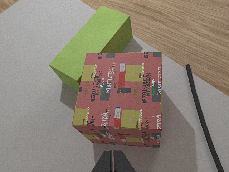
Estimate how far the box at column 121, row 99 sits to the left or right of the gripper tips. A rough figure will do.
Right by 1cm
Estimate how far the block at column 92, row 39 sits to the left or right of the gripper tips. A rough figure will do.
Left by 3cm
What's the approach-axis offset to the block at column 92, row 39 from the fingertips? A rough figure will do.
19cm
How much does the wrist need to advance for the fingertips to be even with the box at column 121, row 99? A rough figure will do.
8cm
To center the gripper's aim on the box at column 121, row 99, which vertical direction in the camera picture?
Up
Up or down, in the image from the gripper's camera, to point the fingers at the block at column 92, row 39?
Up
